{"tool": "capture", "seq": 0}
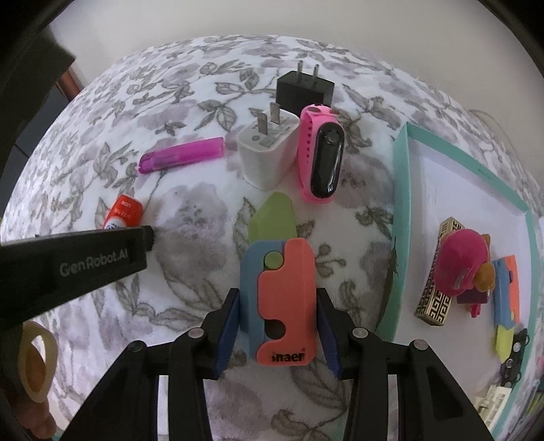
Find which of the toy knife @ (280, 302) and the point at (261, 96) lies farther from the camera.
point at (261, 96)
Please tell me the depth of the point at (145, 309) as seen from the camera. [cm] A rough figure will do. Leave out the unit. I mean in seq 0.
12
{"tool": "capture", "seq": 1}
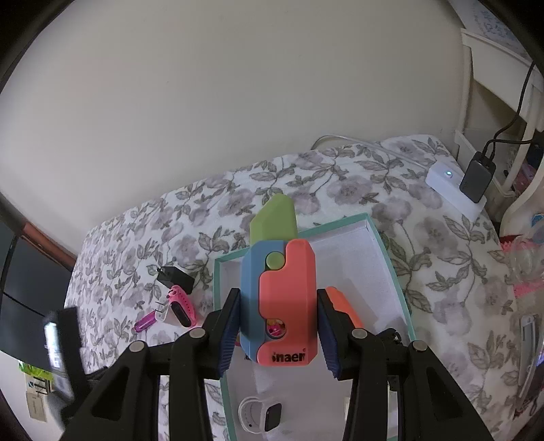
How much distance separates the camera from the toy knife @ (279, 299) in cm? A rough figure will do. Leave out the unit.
11
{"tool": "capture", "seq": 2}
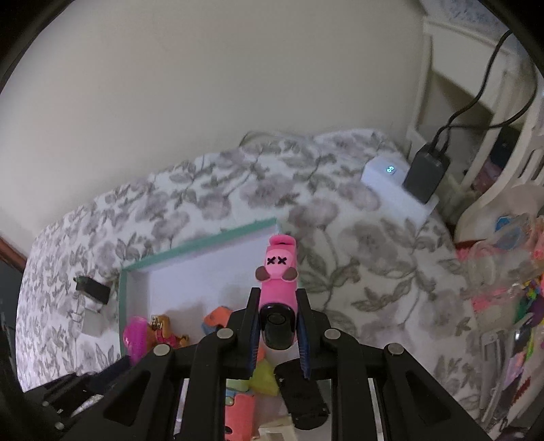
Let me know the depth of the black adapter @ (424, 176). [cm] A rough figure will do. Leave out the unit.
20
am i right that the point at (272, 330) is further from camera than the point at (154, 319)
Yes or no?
No
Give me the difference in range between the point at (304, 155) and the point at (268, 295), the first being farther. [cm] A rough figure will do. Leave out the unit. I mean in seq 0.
2
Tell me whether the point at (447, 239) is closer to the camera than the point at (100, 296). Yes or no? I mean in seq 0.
Yes
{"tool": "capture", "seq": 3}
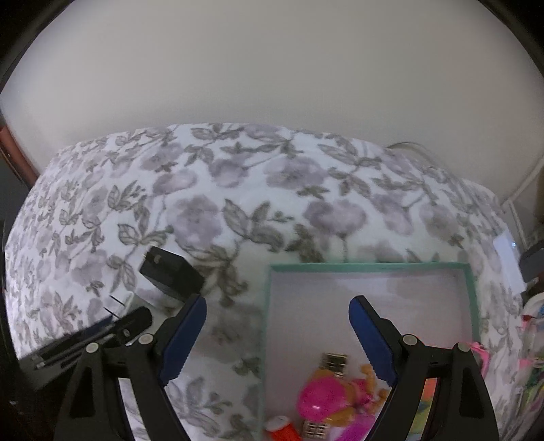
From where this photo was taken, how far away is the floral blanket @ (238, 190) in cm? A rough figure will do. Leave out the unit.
24
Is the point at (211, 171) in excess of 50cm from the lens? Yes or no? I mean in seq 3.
No
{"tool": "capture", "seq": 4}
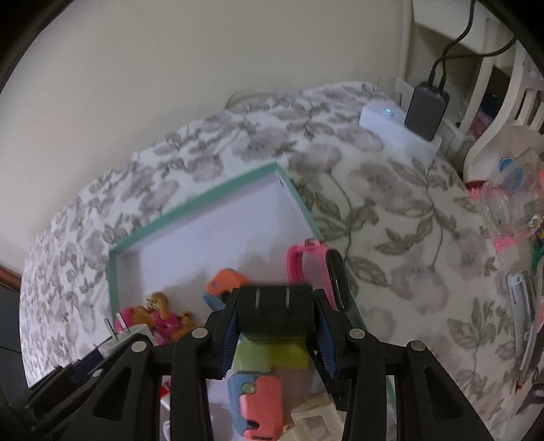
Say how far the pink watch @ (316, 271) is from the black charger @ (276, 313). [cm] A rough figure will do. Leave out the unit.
10
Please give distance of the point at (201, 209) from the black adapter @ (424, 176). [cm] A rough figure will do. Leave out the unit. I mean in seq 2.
31
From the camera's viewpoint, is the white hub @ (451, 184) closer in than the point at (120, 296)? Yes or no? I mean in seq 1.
Yes
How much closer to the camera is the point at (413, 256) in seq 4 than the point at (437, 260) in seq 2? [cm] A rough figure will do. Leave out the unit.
4
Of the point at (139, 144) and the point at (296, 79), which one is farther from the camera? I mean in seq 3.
point at (139, 144)
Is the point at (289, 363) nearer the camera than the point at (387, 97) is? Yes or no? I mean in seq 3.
Yes
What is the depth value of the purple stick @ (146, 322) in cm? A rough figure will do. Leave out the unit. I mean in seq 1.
32
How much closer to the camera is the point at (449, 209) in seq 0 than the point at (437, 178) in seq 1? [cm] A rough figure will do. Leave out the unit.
12
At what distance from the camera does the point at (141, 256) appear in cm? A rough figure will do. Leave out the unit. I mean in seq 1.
42
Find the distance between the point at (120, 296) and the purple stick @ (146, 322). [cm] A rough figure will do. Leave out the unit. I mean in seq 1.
15
